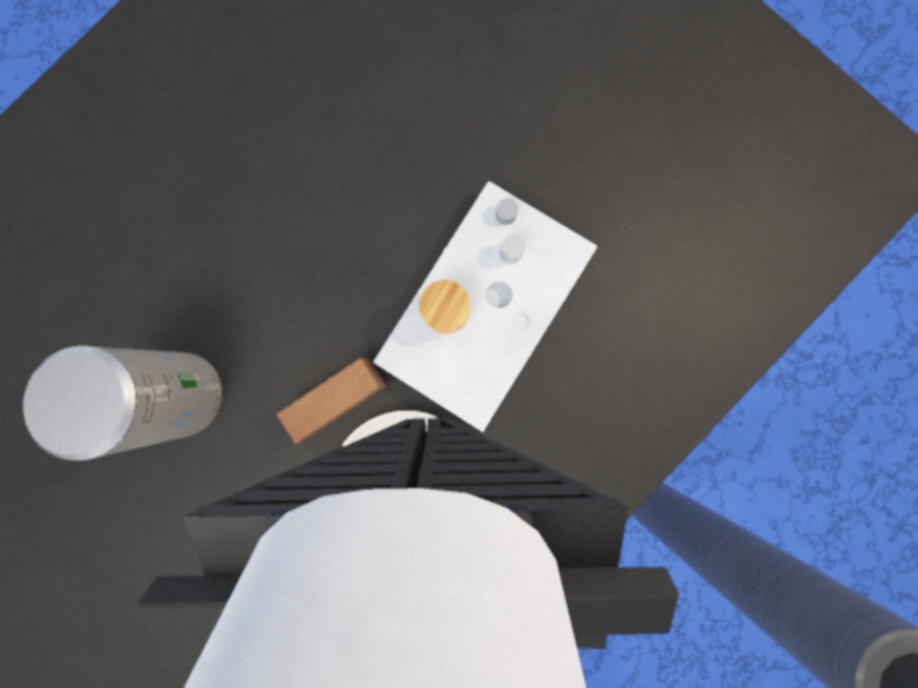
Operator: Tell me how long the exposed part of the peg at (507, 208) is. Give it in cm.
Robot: 1.5 centimeters
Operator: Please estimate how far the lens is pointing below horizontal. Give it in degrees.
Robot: 86°
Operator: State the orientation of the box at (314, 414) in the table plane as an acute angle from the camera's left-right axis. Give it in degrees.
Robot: 34°
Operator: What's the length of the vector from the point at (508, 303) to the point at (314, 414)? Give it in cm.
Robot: 18.7 centimeters
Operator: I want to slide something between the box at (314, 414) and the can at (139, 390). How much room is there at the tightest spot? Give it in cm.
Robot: 6.1 centimeters
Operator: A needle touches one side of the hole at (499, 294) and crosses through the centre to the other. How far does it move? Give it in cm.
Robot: 2.3 centimeters
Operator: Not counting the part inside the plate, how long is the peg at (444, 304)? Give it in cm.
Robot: 3.3 centimeters
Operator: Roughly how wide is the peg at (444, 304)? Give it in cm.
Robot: 3.9 centimeters
